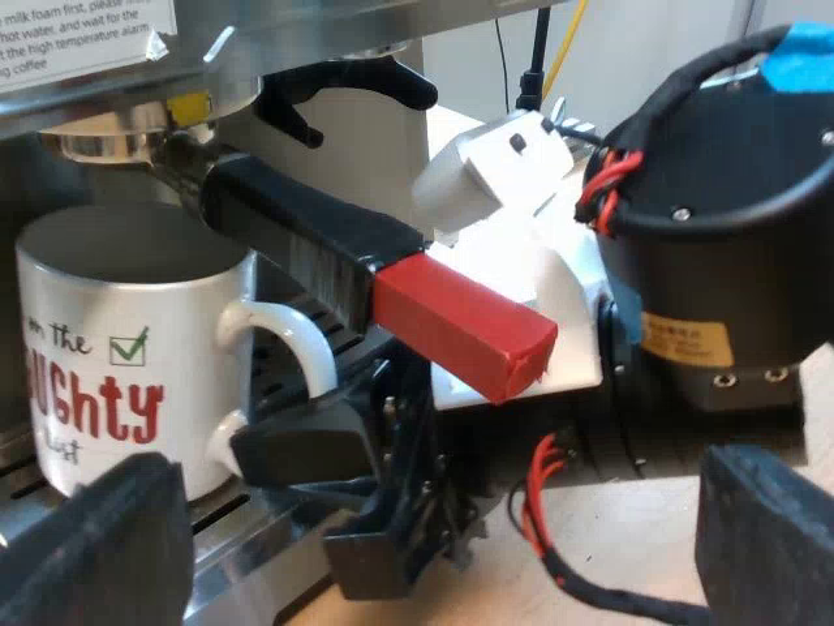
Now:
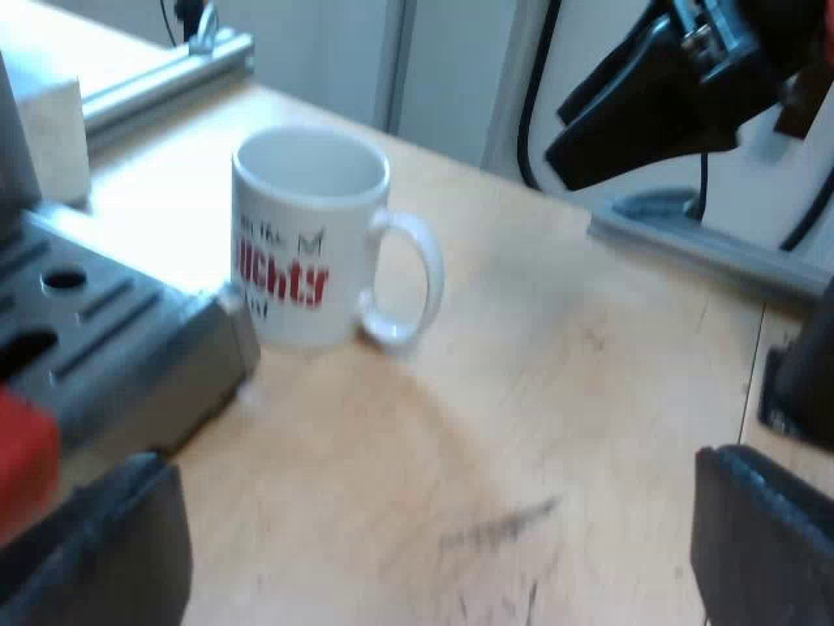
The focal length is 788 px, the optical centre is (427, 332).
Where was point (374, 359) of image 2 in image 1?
hidden
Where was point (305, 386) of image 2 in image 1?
hidden
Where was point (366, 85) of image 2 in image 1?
hidden
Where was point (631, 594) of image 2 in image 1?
out of view
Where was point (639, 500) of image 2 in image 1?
out of view
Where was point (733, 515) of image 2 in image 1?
on the gripper
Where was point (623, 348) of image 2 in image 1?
out of view
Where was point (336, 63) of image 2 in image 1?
hidden
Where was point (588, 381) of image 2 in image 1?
out of view
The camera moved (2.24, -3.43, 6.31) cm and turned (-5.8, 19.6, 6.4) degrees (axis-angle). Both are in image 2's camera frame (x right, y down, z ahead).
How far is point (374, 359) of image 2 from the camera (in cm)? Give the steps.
In image 1: hidden, so can't triangulate
Estimated depth ~ 44.3 cm
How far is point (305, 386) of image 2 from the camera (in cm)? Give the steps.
In image 1: hidden, so can't triangulate
Estimated depth ~ 41.7 cm
